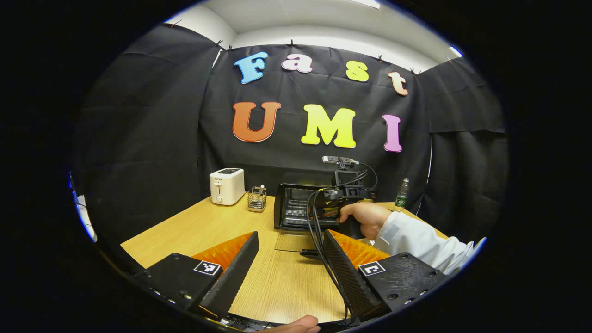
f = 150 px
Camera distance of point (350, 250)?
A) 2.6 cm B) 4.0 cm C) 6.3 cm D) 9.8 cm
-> D
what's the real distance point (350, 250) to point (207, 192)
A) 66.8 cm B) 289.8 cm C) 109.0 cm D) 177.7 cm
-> C
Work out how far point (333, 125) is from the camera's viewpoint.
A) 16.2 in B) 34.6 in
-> B
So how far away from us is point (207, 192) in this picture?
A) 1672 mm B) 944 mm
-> B
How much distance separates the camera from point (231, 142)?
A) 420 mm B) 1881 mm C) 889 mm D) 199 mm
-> C
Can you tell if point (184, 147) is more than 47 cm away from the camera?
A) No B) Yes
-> B
